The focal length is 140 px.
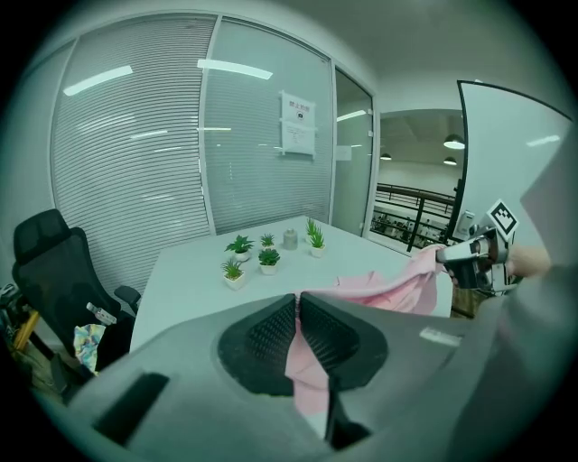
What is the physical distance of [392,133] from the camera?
140.20 inches

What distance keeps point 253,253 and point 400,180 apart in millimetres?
5906

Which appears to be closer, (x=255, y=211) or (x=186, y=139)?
(x=186, y=139)

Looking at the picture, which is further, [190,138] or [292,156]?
[292,156]

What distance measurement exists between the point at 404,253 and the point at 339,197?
4.312 ft

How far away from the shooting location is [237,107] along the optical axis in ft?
2.132

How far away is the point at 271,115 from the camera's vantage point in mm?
784

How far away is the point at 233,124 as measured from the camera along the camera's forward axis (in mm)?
679

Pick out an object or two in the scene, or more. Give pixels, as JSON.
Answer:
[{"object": "shirt", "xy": [397, 289]}]

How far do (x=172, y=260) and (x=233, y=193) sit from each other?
0.525 meters

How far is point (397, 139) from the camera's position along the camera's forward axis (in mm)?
3621

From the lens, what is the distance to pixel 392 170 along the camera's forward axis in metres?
4.453

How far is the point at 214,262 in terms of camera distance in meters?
0.519

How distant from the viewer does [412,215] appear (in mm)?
1907

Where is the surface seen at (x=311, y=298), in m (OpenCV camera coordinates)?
(0.014, 0.056, 0.100)

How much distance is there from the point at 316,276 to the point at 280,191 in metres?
0.744

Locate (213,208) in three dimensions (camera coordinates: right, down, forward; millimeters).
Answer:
(-499, -120, 782)

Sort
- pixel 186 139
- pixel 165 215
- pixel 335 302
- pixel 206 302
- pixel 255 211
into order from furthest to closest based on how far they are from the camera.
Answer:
pixel 255 211 > pixel 165 215 > pixel 186 139 > pixel 206 302 > pixel 335 302
